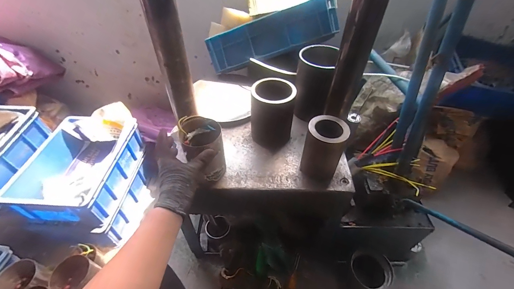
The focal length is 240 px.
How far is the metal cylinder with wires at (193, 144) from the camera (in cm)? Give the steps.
Edge pixels: (199, 115), (208, 181)
Actual span ≈ 15.5 cm
Apparent span = √((208 − 199)² + (181 − 115)²) = 67 px
Distance = focal length × actual span / apparent span = 240 × 15.5 / 67 = 55.5 cm
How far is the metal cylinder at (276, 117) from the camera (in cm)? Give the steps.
Edge pixels: (276, 77), (266, 148)
Actual span ≈ 18.8 cm
Apparent span = √((276 − 266)² + (148 − 77)²) = 72 px
Distance = focal length × actual span / apparent span = 240 × 18.8 / 72 = 62.7 cm
